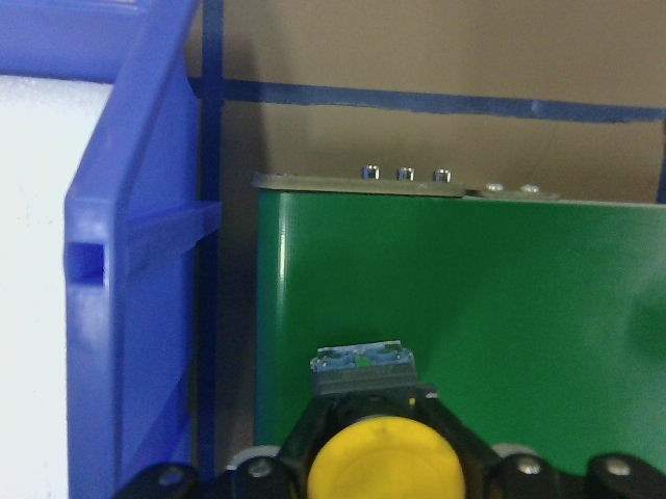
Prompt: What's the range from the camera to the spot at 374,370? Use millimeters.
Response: 163 millimeters

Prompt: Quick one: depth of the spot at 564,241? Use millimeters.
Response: 190 millimeters

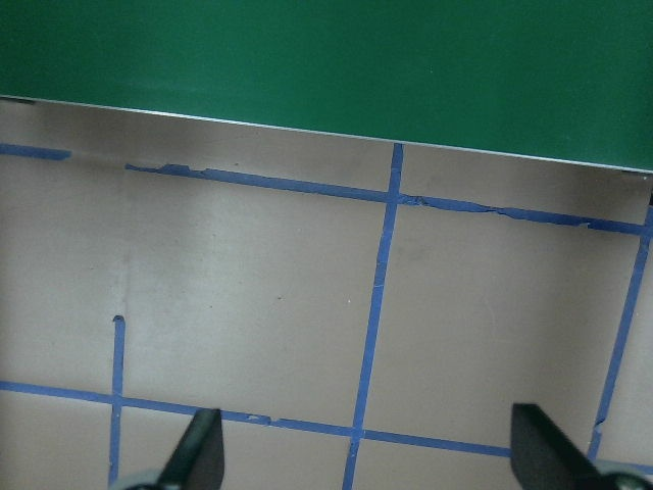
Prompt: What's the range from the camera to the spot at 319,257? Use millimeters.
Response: 444 millimeters

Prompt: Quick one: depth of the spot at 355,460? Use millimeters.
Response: 478 millimeters

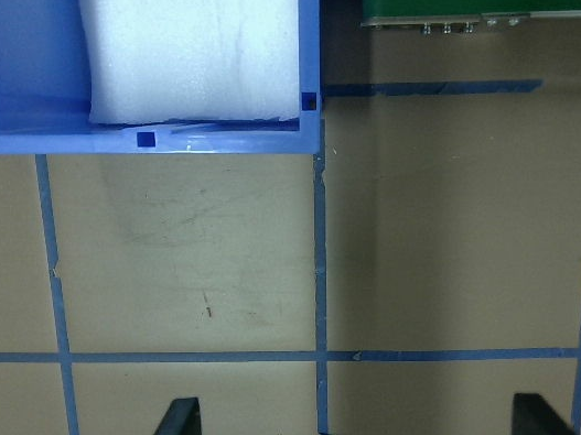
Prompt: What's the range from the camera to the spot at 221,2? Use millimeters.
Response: 388 millimeters

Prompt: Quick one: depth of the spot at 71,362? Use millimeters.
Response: 483 millimeters

